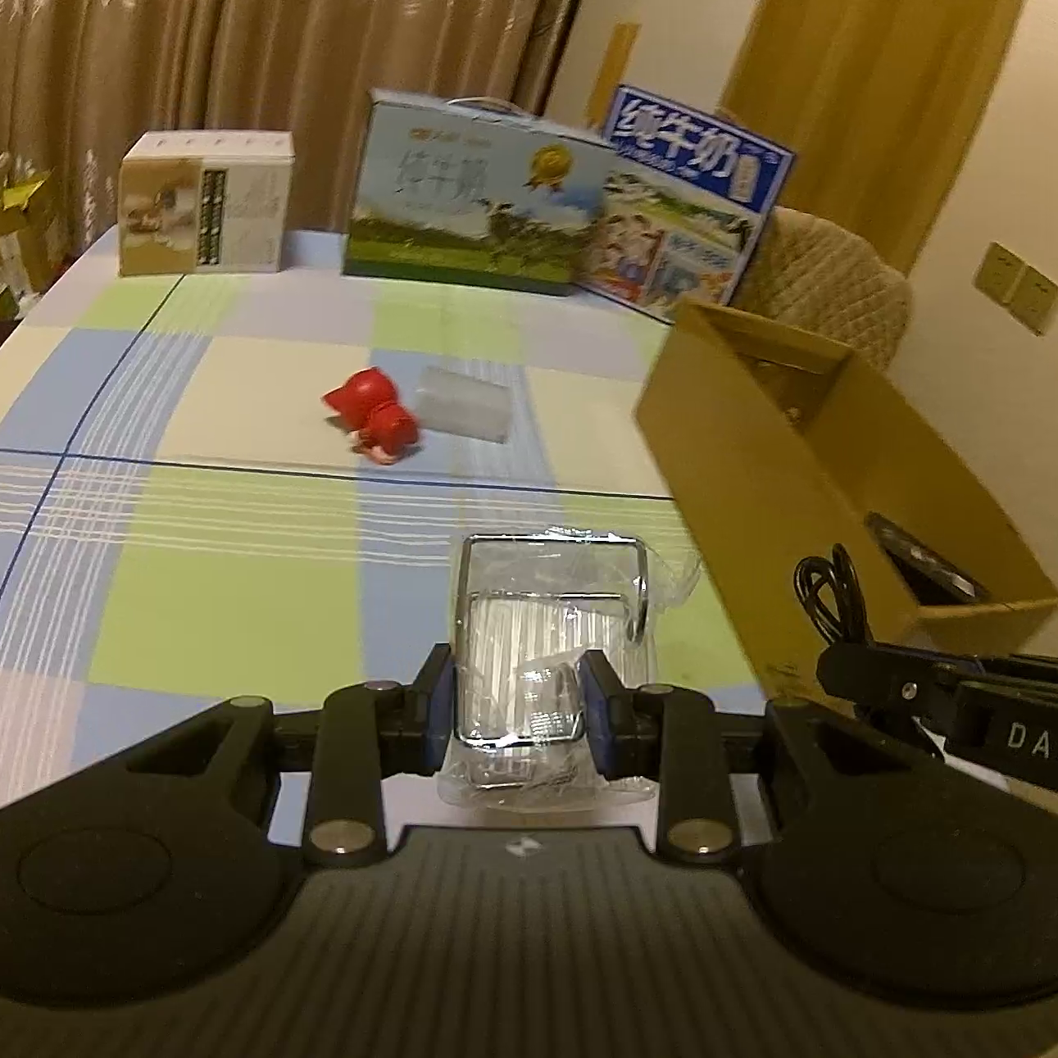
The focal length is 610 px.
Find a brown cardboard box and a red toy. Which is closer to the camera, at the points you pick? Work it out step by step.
Brown cardboard box: at (772, 430), depth ≈ 36.0 cm
Red toy: at (371, 408), depth ≈ 41.7 cm
Comparison: 36.0 < 41.7
Answer: brown cardboard box
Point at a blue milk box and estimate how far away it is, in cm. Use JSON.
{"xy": [466, 194], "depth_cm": 58.9}
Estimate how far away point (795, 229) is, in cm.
76.6
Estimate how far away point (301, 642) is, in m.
0.303
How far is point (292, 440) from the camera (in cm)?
41.4
